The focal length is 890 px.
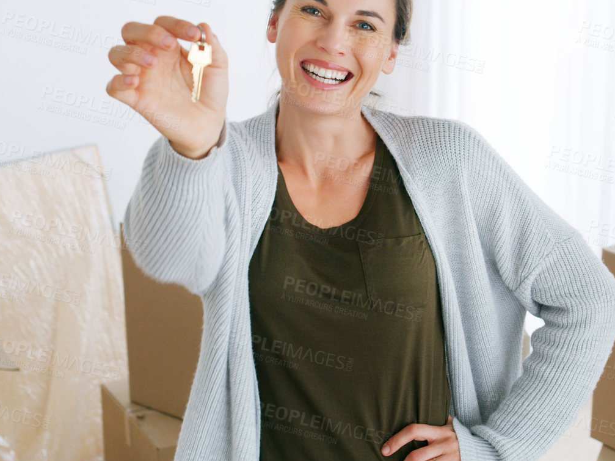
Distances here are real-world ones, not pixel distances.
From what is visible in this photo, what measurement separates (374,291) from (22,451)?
168 cm

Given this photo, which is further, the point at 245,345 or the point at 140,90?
the point at 245,345

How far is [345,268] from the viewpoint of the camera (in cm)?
115

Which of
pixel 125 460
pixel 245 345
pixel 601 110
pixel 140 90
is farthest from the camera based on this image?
pixel 601 110

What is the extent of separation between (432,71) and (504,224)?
2316mm

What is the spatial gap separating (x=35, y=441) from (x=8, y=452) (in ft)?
0.29

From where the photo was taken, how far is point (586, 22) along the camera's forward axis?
2.91 metres

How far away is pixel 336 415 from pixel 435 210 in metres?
0.31

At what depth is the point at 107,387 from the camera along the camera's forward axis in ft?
7.93

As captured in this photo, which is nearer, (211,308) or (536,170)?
(211,308)

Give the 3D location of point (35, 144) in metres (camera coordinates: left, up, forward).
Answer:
(0.80, 0.25, 2.63)

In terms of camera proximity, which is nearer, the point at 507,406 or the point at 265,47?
the point at 507,406

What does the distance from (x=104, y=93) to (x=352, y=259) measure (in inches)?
73.4

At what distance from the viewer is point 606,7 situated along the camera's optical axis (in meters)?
2.85

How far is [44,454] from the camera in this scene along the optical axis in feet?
8.32

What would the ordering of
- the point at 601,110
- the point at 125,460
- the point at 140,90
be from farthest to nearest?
1. the point at 601,110
2. the point at 125,460
3. the point at 140,90

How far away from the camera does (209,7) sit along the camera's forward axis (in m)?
3.01

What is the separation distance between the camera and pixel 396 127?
1.28 m

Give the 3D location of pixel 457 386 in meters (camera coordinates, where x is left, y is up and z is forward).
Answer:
(-0.22, -0.23, 1.28)

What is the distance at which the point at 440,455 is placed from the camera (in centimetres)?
120

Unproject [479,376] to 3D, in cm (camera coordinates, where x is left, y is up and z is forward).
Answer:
(-26, -22, 132)

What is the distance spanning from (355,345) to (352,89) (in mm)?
345

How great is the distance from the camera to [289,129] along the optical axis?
1236 millimetres
